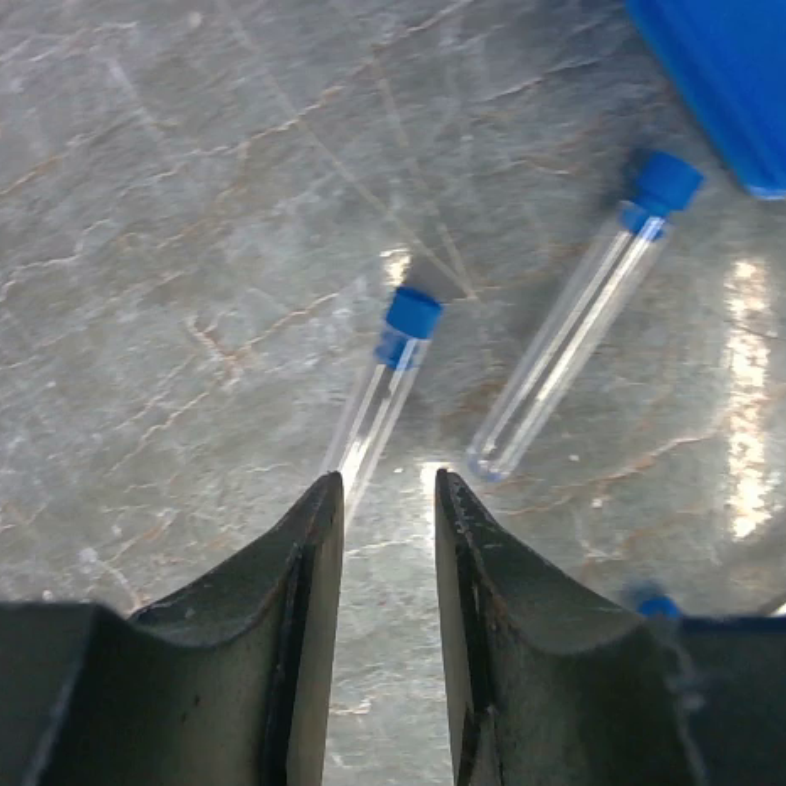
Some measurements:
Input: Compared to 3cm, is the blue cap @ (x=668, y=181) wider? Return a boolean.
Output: false
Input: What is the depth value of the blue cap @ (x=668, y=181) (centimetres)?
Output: I'd estimate 14.3cm.
